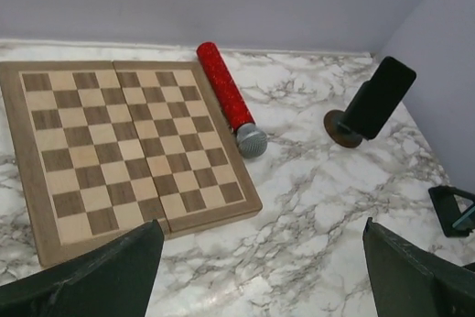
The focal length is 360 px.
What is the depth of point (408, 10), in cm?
86.2
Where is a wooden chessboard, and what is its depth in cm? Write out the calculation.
Location: (124, 145)
Opposite edges: (19, 165), (224, 119)
Span in pixels = √((224 − 19)² + (165 − 119)²) = 210 px
Real span ≈ 28.6 cm
Depth = focal length × real span / span in pixels = 360 × 28.6 / 210 = 49.0 cm
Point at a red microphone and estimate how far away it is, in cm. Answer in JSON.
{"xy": [251, 138], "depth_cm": 56.7}
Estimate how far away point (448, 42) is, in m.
0.820
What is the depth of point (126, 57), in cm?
59.1
